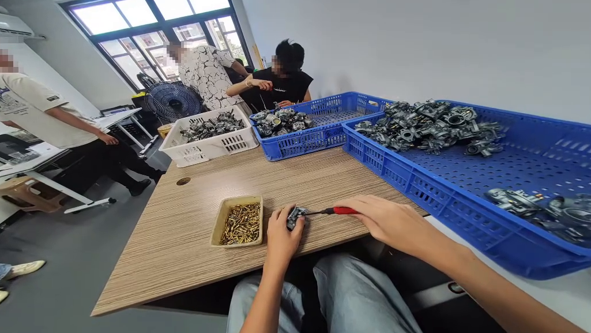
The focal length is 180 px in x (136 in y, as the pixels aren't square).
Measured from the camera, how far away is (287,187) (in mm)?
610

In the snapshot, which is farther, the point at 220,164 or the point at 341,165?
the point at 220,164

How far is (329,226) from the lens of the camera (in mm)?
463

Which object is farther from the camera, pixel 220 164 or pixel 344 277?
pixel 220 164

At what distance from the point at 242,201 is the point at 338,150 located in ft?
1.461

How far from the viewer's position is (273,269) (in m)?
0.350

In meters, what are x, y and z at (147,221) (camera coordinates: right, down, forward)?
(-0.486, 0.237, 0.558)

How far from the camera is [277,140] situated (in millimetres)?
685

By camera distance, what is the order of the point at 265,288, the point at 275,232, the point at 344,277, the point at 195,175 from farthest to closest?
the point at 195,175, the point at 344,277, the point at 275,232, the point at 265,288

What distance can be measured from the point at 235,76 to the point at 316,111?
1.240m

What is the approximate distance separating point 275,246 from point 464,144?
739 millimetres

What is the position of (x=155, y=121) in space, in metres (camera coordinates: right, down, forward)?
(-3.201, -1.343, 3.842)

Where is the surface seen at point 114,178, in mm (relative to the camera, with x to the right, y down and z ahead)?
(-2165, 197, 1988)

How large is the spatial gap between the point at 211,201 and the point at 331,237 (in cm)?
40.7

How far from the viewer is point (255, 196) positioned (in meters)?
0.532

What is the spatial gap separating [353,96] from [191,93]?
1.469 meters

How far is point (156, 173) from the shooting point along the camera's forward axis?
75.25 inches

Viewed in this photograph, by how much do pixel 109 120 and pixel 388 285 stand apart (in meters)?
4.036

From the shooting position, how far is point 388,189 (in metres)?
0.548

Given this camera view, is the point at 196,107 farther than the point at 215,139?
Yes

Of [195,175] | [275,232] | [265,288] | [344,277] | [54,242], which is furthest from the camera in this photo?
[54,242]

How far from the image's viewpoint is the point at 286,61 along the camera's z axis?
43.12 inches

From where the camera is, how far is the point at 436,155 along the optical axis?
637 millimetres
